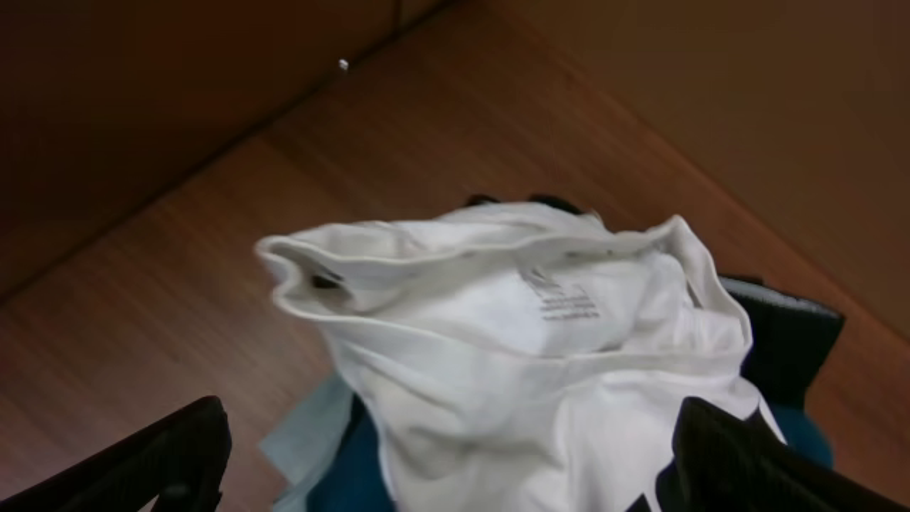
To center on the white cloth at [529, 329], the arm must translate right.
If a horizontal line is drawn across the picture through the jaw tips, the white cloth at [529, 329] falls above it.
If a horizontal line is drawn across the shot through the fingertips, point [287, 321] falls above it.
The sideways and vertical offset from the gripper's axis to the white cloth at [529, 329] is 1.1 inches right and 1.2 inches down.
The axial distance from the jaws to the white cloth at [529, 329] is 3.0 inches.
